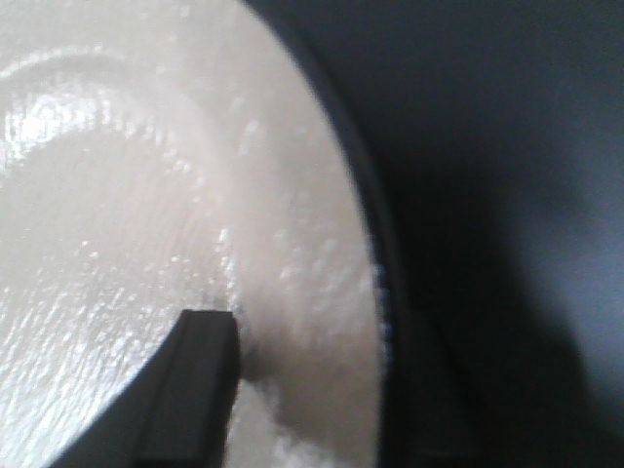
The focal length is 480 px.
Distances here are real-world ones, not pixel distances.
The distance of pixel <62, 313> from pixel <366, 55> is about 10.8 cm.
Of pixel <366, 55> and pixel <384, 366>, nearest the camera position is pixel <384, 366>.
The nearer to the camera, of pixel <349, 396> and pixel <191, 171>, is pixel <349, 396>.
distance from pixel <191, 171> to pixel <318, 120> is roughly 3.9 cm
